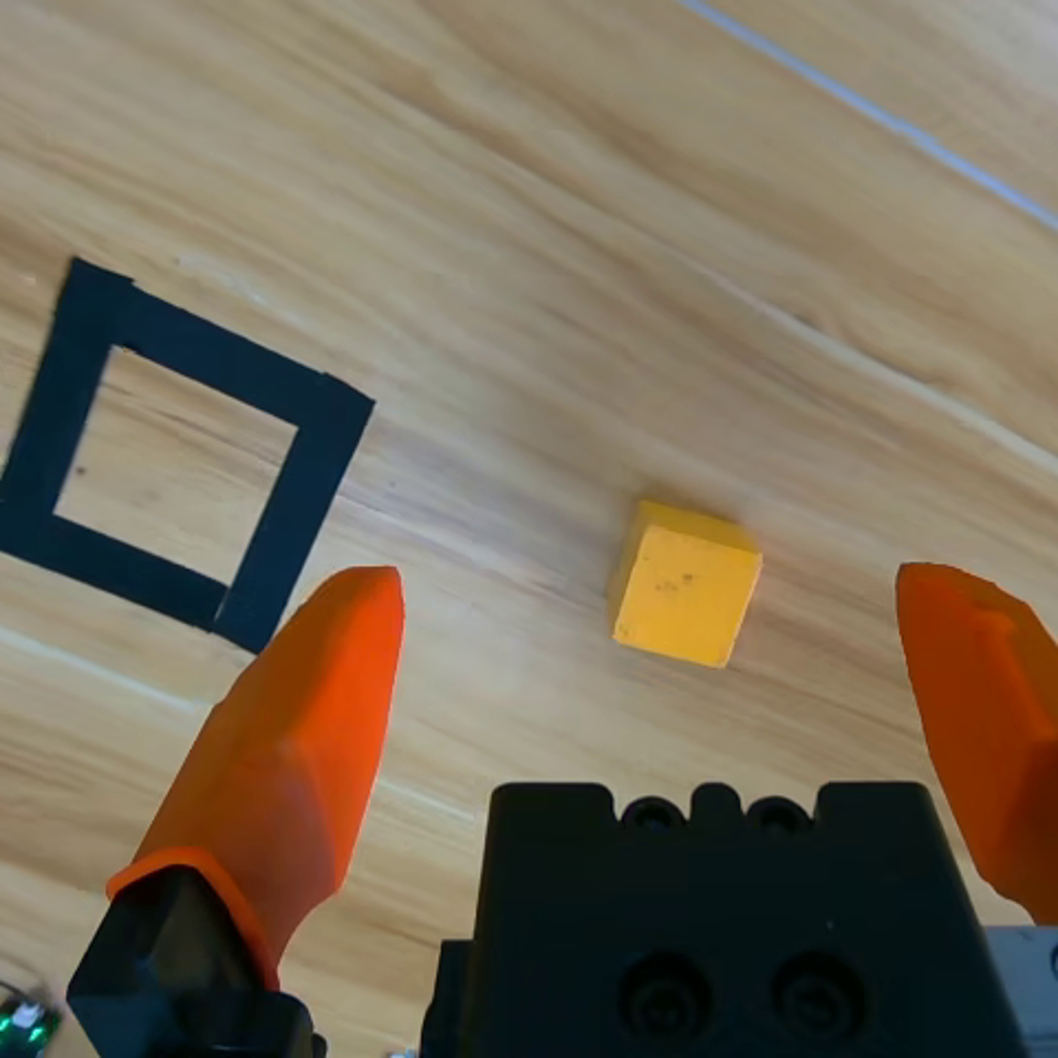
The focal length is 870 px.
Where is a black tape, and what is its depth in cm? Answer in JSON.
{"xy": [100, 314], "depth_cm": 27.4}
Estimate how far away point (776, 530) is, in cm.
31.0
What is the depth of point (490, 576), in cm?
30.7
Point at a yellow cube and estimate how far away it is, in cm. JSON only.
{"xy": [684, 583], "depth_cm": 27.2}
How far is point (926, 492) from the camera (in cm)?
31.0
